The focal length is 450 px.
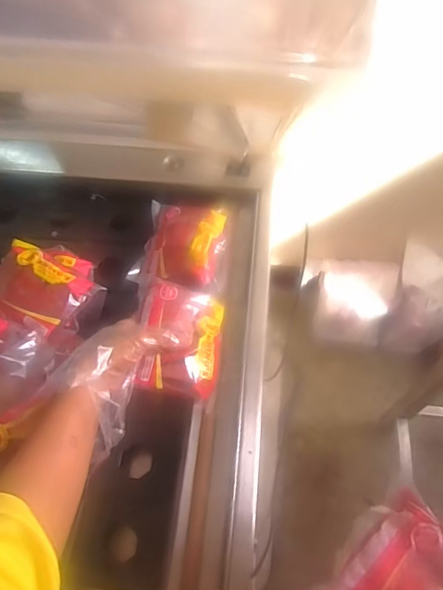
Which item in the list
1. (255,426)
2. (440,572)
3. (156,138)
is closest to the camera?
(440,572)

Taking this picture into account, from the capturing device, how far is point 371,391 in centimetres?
139.5

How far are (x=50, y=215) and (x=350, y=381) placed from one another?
104.2 cm

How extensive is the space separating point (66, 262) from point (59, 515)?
33.1cm

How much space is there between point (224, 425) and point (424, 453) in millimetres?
1076

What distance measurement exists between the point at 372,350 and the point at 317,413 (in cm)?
26.1

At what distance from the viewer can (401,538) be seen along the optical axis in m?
0.336

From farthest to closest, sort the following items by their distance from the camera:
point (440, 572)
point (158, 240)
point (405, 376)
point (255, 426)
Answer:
point (405, 376) → point (158, 240) → point (255, 426) → point (440, 572)

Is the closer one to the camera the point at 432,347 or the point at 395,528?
the point at 395,528

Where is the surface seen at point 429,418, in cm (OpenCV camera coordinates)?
(62.1, 37.1, 135.6)

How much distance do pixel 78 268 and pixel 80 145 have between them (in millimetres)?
228

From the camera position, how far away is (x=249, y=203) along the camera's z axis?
696 mm

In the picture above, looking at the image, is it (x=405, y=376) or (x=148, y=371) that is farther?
(x=405, y=376)

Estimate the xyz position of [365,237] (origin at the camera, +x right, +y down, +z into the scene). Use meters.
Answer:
(0.415, -0.167, 1.304)

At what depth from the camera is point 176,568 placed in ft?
1.526

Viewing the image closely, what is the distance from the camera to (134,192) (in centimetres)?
74.9

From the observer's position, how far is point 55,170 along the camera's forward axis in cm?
73.5

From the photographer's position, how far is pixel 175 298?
0.538 metres

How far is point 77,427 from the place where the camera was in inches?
16.82

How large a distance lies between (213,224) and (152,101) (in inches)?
8.37

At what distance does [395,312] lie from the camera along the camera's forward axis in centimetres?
133.4

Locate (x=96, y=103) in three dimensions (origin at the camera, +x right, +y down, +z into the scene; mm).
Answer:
(-188, -288, 682)

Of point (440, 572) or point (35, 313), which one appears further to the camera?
point (35, 313)
